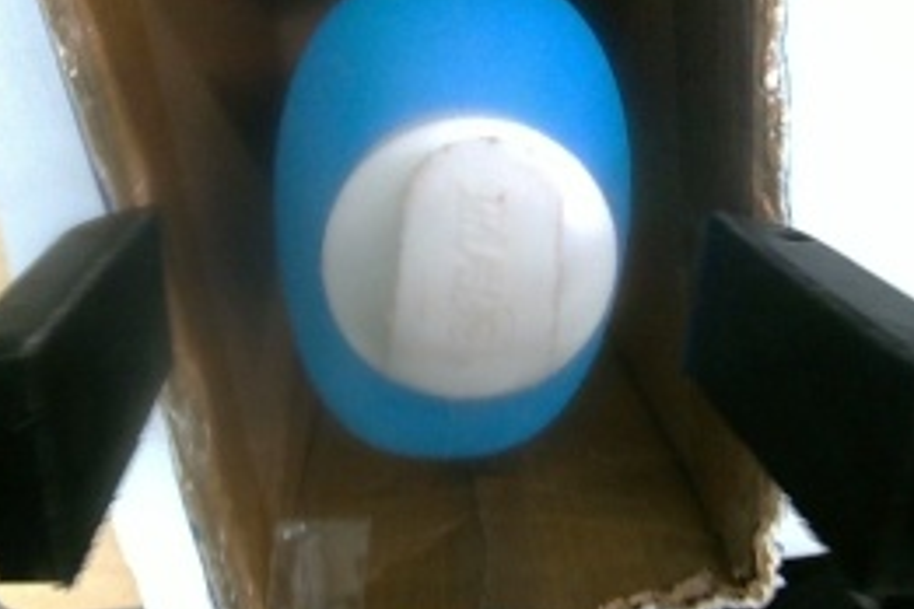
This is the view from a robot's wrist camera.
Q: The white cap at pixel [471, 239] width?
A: 3.2 centimeters.
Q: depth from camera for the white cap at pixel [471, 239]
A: 7.9 centimeters.
